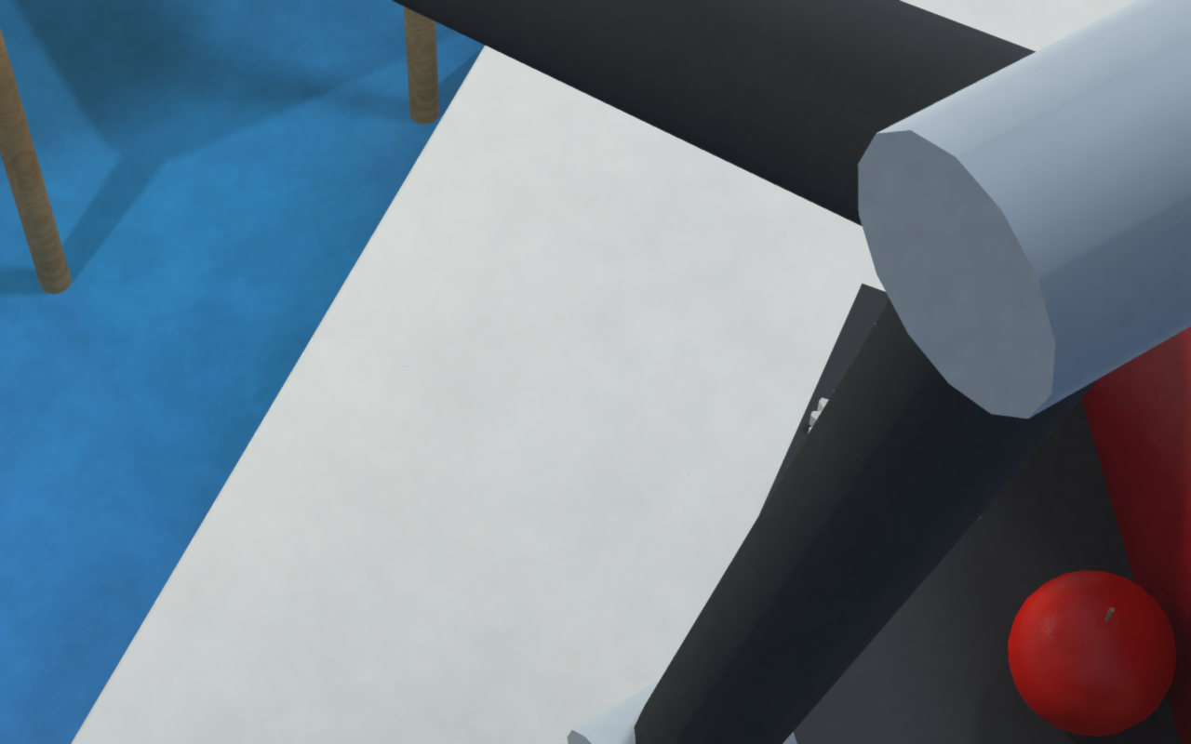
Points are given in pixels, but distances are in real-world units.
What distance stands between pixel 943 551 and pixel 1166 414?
0.465 meters

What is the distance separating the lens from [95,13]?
2329mm

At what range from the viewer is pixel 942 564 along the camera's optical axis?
47.84 inches

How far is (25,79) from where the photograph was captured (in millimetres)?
2284

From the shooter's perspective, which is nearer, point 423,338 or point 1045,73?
point 1045,73

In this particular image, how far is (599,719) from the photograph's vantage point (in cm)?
102.9

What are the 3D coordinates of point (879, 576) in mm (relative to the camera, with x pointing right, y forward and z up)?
(84, 708, -60)

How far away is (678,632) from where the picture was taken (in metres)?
1.192

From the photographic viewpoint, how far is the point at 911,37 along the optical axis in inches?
22.07

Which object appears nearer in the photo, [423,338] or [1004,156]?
[1004,156]

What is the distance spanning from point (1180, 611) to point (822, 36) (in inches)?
25.47

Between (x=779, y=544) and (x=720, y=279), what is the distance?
57.6 cm

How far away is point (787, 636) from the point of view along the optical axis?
2.554ft

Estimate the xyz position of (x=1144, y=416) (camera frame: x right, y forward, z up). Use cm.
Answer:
(26.7, 117.0, -2.2)

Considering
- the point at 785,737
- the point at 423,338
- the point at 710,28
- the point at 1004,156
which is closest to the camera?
the point at 1004,156

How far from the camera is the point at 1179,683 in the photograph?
1.160m

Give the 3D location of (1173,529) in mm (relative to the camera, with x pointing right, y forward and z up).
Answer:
(275, 1144, -75)

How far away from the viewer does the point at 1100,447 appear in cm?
124.6

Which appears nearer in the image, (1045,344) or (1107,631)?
(1045,344)

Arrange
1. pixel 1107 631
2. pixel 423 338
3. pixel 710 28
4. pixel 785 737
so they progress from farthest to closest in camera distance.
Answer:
1. pixel 423 338
2. pixel 1107 631
3. pixel 785 737
4. pixel 710 28

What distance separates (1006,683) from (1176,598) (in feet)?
0.307

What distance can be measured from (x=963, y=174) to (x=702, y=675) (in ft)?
1.307

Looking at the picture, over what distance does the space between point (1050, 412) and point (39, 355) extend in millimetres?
1645
